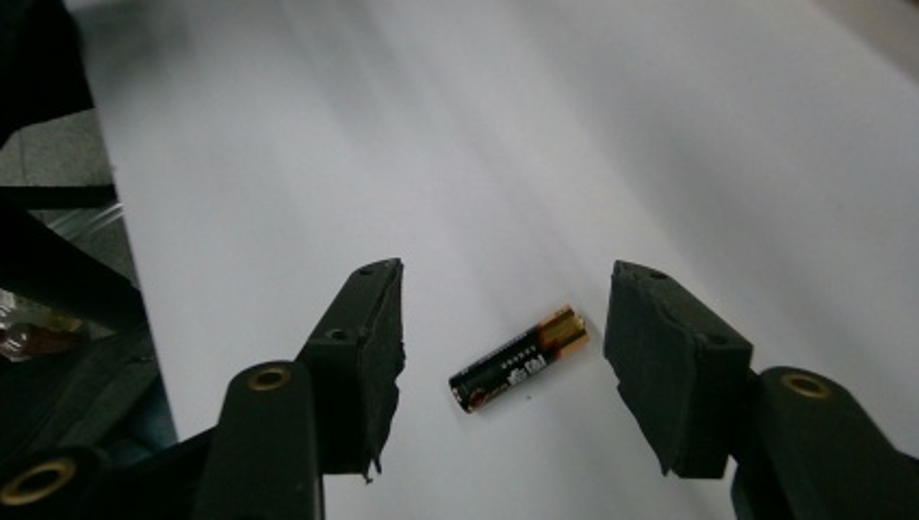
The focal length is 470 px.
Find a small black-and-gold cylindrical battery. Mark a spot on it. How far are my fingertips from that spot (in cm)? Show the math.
Where the fingertips would meet: at (496, 287), depth ≈ 11.2 cm
Small black-and-gold cylindrical battery: at (519, 358), depth ≈ 15.2 cm
Ahead = object depth - fingertip depth = 15.2 - 11.2 = 4.0 cm
Right of the fingertips ≈ 1.0 cm
Down from the fingertips ≈ 2.5 cm
Straight-line distance = √(ahead² + right² + down²) = √(4.0² + 1.0² + 2.5²) = 4.8 cm
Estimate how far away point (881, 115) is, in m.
0.16
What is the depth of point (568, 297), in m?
0.17
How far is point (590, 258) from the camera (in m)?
0.17
